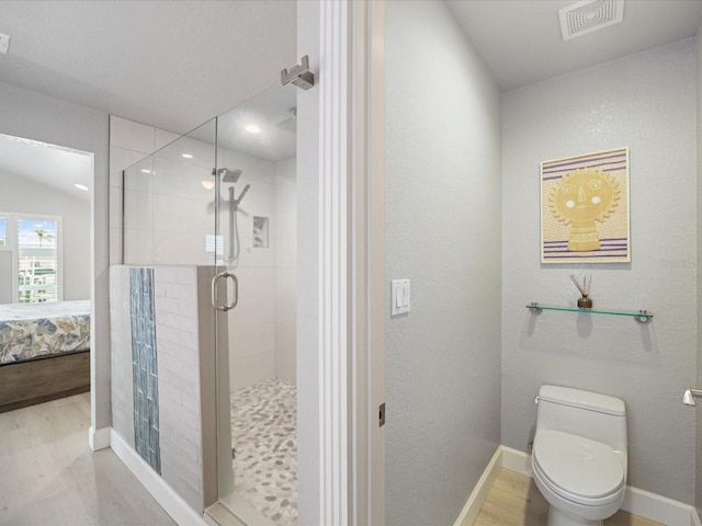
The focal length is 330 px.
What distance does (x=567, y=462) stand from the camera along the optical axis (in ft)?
4.78

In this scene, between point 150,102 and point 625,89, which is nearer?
point 625,89

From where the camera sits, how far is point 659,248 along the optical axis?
1.64m

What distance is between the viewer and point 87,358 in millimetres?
3383

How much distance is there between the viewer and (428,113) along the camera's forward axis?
121 centimetres

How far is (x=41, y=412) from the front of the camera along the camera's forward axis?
9.51 feet

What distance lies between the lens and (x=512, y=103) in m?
2.03

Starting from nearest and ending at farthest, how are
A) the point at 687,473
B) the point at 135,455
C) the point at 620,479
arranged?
the point at 620,479
the point at 687,473
the point at 135,455

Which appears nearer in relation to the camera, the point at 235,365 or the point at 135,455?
the point at 235,365

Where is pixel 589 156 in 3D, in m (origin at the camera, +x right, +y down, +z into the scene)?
(1.32, -0.59, 1.80)

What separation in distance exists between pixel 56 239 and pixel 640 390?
7063mm

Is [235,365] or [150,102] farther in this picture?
[150,102]

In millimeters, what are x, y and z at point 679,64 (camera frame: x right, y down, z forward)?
(1593, -966, 1585)

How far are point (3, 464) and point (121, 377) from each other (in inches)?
36.7

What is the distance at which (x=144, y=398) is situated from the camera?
6.28ft

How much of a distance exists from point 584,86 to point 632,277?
1082 mm

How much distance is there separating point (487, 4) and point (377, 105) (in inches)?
39.5

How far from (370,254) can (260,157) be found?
3.49ft

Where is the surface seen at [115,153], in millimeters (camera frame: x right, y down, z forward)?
(-1735, -805, 2410)

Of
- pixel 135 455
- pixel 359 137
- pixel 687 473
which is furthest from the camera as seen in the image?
pixel 135 455

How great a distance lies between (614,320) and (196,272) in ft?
7.06

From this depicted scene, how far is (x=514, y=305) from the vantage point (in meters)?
2.03

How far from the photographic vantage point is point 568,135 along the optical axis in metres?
1.86
